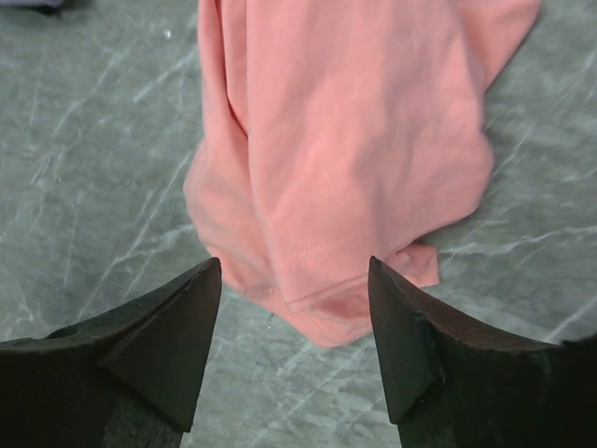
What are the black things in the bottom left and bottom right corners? The gripper's fingers
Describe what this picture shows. A crumpled pink cloth lies on a grey marbled surface, with two black gripper fingers at the bottom and part of a dark object in the top left corner.
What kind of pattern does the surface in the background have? It has a marbled pattern with lighter streaks.
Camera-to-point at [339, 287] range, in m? 0.212 metres
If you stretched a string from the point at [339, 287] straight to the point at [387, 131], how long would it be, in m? 0.094 metres
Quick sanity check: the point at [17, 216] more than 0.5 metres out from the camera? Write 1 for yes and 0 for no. 0
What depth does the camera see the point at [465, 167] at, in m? 0.233 metres
